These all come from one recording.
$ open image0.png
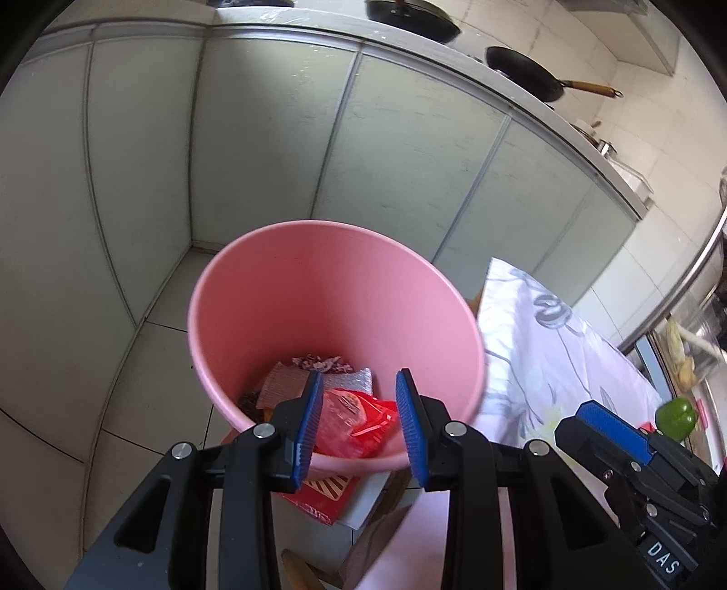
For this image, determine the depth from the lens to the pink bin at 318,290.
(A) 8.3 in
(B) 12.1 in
B
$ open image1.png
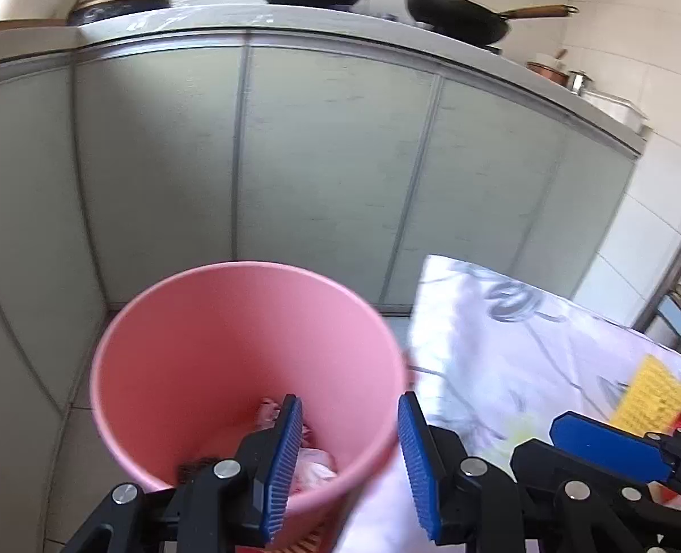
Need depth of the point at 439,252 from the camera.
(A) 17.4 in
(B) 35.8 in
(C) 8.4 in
B
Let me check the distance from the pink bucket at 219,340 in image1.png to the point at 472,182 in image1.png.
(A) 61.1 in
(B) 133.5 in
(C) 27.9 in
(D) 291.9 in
C
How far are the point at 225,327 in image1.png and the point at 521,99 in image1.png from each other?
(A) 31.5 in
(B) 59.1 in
A
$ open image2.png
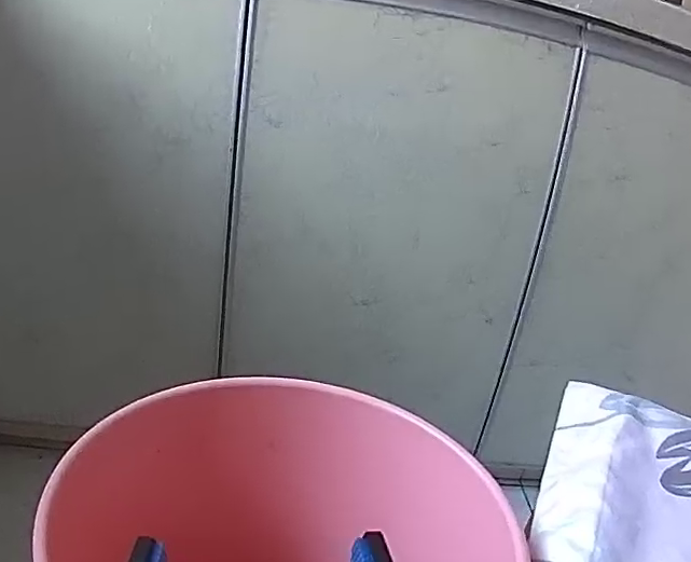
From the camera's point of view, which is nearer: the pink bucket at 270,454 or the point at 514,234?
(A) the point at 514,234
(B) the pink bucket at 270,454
B
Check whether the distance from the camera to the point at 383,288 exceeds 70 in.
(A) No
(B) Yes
A
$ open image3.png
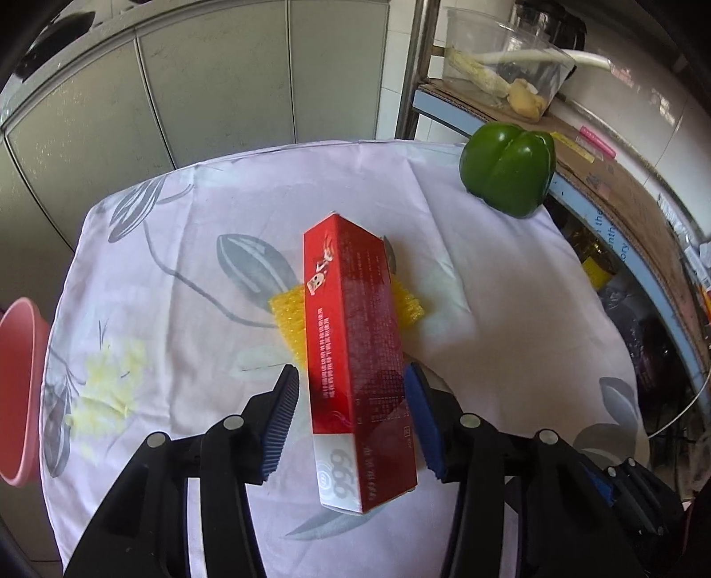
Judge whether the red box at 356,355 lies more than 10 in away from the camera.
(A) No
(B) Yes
A
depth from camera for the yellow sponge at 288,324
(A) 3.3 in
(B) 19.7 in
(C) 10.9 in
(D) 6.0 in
D
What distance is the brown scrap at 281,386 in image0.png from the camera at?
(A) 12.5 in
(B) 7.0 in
A
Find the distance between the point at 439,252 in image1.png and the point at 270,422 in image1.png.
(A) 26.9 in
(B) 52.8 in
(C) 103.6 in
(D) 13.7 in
A
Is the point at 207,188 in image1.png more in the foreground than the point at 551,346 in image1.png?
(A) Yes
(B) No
B
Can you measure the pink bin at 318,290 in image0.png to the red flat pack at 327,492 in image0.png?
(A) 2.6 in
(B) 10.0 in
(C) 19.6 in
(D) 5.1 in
B
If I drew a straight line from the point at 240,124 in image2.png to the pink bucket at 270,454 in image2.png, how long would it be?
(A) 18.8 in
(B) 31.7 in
A
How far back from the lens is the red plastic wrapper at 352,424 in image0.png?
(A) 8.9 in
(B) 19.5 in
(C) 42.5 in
A
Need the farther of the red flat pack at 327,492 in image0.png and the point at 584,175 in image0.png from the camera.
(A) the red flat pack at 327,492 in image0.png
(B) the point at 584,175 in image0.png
B
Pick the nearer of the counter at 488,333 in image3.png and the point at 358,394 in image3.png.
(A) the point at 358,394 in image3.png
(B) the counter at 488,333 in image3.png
A
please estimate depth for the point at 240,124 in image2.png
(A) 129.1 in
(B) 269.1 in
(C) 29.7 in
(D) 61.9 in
C
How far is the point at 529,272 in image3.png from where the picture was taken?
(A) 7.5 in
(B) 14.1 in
A
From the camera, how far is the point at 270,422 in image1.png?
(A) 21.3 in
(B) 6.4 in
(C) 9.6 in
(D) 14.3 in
D
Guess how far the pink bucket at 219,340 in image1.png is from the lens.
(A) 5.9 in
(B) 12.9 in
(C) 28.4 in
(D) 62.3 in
B
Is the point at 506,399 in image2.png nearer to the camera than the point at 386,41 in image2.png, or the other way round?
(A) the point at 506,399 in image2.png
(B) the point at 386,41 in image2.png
B
